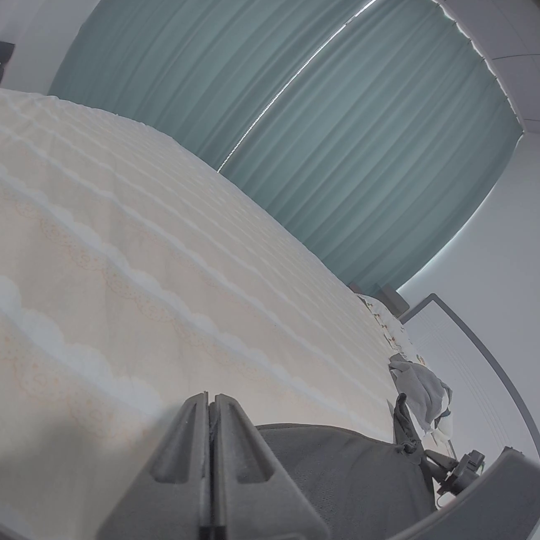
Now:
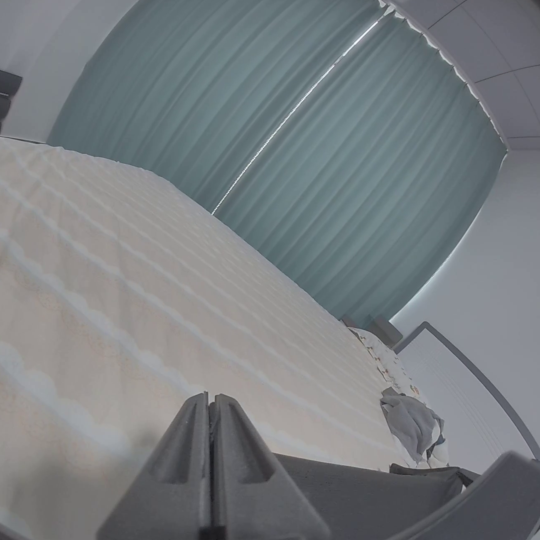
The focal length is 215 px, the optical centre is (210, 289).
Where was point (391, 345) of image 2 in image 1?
[398, 314]
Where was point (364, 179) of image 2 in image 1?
[377, 142]
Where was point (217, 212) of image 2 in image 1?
[223, 170]
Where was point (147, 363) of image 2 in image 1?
[140, 283]
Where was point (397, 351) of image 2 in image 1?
[403, 321]
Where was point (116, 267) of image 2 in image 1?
[111, 192]
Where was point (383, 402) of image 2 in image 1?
[391, 367]
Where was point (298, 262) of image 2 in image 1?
[306, 224]
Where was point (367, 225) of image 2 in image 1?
[378, 189]
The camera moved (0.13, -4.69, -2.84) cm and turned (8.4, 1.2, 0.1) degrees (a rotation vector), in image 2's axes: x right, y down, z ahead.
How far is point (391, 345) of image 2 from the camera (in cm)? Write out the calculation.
Same point in image 1: (398, 314)
Lens distortion: too large to triangulate
Depth by eye ≈ 132.4 cm
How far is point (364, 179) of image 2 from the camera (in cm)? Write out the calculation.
Same point in image 1: (377, 142)
Lens distortion: too large to triangulate
Depth by eye ≈ 120.0 cm
